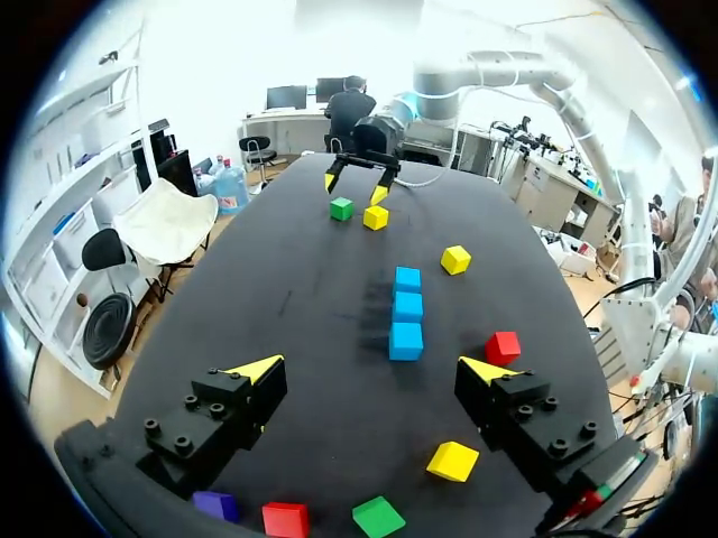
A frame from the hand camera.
Input: For my lab report, what is the width of the blue cube near [405, 336], in inches? Number only.
Output: 1.3
Input: Quick one: depth of the blue cube near [405, 336], in inches? Number only.
Output: 9.1
